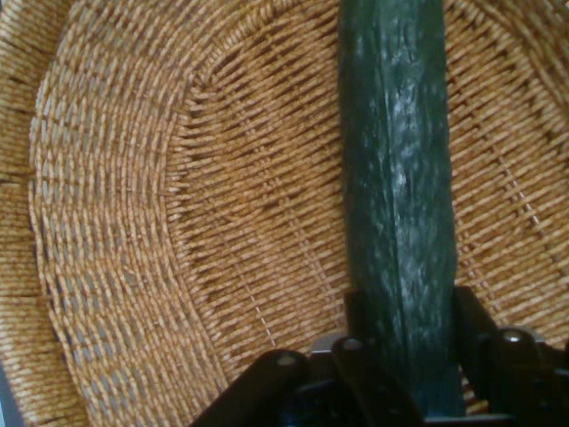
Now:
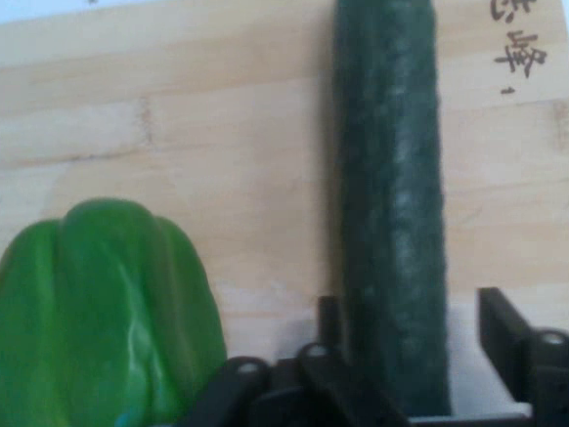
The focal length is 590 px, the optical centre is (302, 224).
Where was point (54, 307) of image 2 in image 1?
out of view
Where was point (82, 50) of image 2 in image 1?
out of view
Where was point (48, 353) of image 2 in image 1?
out of view
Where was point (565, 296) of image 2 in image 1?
out of view
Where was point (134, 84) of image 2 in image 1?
out of view
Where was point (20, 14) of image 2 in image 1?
out of view
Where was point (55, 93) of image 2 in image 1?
out of view
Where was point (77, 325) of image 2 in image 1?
out of view
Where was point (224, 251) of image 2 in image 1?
out of view
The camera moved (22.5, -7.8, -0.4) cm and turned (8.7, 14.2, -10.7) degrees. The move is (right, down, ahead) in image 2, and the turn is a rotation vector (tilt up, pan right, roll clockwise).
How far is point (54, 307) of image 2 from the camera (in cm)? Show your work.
Match in image 1: out of view, so can't triangulate
Estimated depth ≈ 18.5 cm
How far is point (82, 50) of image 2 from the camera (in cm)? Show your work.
Match in image 1: out of view, so can't triangulate
Estimated depth ≈ 26.0 cm
